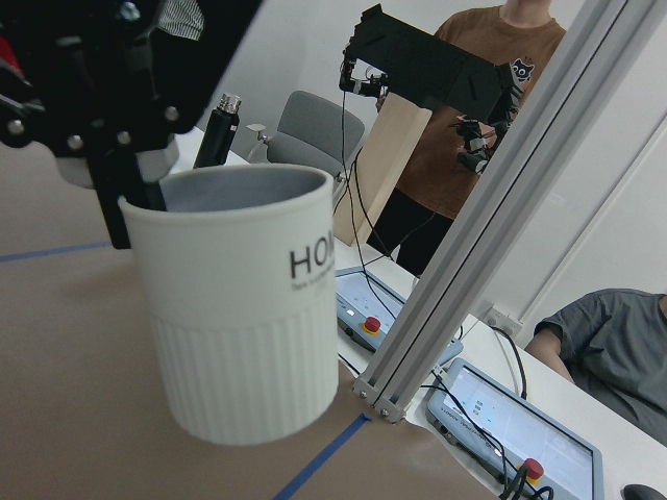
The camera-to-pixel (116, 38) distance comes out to 17.4 cm.
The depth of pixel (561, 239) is 223.0 cm.
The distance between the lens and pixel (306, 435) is 50.2 cm.
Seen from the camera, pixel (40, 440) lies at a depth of 37.8 cm.
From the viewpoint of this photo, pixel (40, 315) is 49.0 cm away.
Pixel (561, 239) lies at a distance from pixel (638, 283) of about 36.8 cm.
